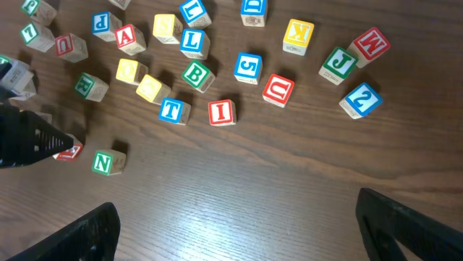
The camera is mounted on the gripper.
Query: Which side of the red-faced wooden cube at (68, 155) is the inner side, facing the yellow block at (299, 30), in the image, left or right?
Result: right
Query: If a scanner read the photo column by column starting from the left, which would it reach first: the red-faced wooden cube at (68, 155) or the blue cube at (248, 68)?
Result: the red-faced wooden cube
